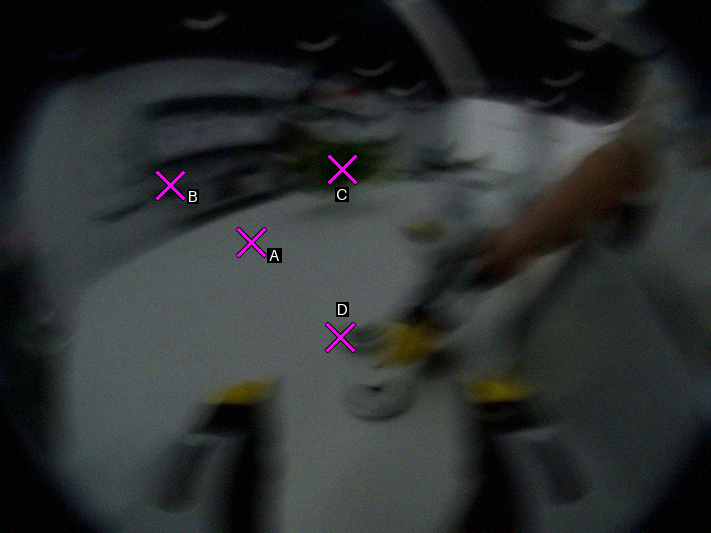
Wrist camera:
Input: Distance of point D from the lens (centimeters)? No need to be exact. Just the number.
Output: 32
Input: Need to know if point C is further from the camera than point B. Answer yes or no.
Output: No
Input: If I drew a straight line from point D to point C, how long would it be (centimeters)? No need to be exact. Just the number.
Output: 67
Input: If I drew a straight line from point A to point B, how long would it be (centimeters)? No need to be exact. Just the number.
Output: 214
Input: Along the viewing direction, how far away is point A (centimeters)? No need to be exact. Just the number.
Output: 65
